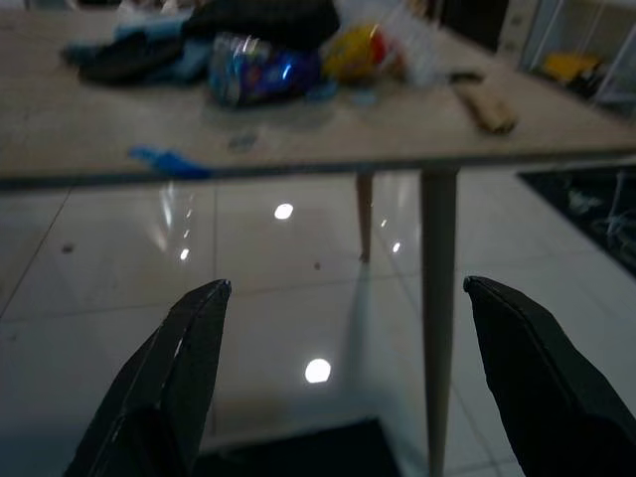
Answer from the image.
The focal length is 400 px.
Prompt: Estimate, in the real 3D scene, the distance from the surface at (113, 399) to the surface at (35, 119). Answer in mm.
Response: The distance is about 365 mm.

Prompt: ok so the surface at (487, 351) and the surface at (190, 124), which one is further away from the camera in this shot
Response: I'd go with the surface at (190, 124).

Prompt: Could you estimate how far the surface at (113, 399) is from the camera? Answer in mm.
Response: Roughly 68 mm.

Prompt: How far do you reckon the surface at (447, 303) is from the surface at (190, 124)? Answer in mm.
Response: About 405 mm apart.

